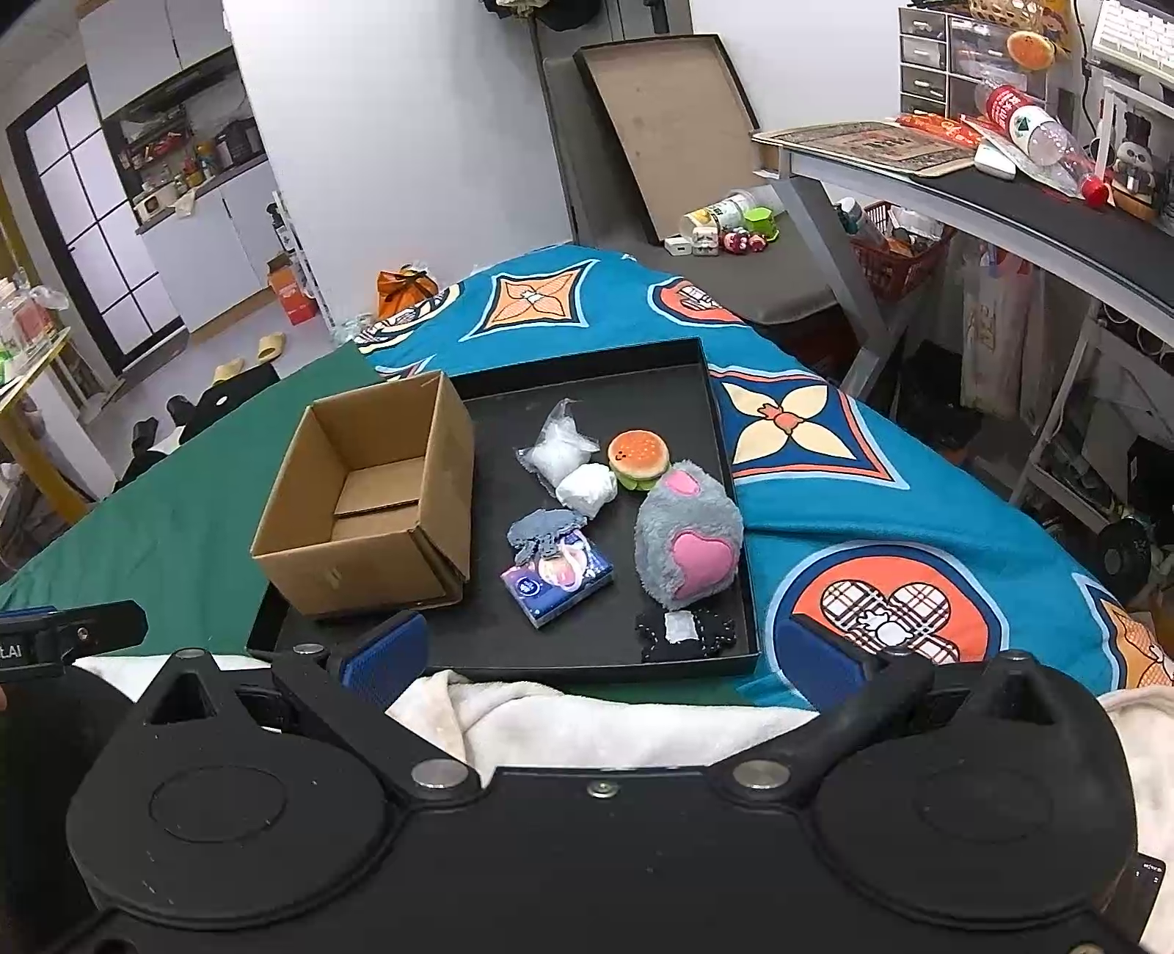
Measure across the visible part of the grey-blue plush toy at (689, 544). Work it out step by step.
Physical span ≈ 8.5 cm
Edge pixels: (659, 480), (713, 594)
Span in the image = √((713 - 659)² + (594 - 480)²) = 126 px
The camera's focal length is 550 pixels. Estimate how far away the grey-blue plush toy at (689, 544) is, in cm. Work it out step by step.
Depth = focal length × physical span / span in the image = 550 × 8.5 / 126 = 37.1 cm
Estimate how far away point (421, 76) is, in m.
1.279
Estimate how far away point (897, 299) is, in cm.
66.0
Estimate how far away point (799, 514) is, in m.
0.425
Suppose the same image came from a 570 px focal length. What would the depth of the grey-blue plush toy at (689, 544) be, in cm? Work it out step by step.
Depth = focal length × physical span / span in the image = 570 × 8.5 / 126 = 38.5 cm
